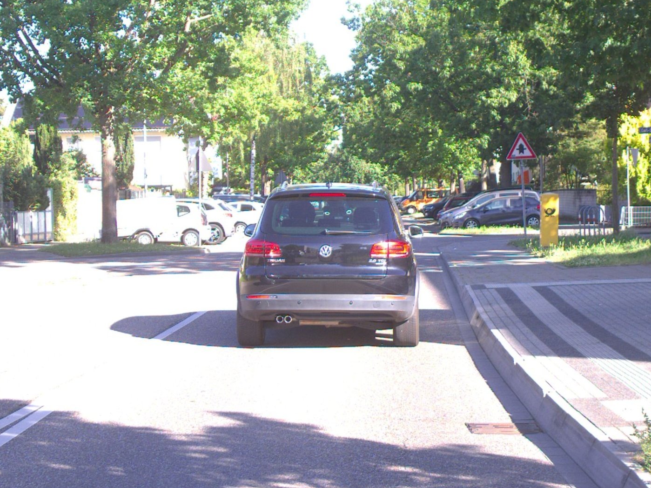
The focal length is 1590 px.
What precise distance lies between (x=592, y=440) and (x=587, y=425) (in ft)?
1.23

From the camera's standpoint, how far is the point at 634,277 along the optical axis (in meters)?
24.2

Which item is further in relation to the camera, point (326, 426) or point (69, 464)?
point (326, 426)

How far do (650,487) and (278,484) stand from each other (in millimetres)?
1998

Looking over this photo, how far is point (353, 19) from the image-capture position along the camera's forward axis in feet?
252

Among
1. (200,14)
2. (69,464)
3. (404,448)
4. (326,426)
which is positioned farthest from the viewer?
(200,14)

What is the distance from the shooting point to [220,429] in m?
10.8

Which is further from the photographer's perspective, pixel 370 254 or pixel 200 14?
pixel 200 14

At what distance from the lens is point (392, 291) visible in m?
15.1

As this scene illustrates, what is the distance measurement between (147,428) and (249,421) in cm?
75

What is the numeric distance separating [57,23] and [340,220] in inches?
1033

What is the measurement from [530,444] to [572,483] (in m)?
1.32

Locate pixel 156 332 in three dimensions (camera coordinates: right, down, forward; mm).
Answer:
(-1881, 981, 17743)

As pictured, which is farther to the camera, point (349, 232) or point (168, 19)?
point (168, 19)

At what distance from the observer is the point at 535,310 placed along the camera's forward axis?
18506 mm

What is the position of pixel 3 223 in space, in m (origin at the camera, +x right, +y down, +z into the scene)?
(-9.73, -0.61, 48.09)

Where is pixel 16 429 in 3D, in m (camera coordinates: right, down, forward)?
(-2.04, 1.22, 10.52)

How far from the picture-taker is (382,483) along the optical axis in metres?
8.79

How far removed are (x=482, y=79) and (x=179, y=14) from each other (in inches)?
1328

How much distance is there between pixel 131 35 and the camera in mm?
41637

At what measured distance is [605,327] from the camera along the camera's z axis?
16191 millimetres

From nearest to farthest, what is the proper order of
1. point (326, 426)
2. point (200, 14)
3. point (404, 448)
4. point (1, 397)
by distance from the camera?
1. point (404, 448)
2. point (326, 426)
3. point (1, 397)
4. point (200, 14)

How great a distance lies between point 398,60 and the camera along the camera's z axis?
76371mm
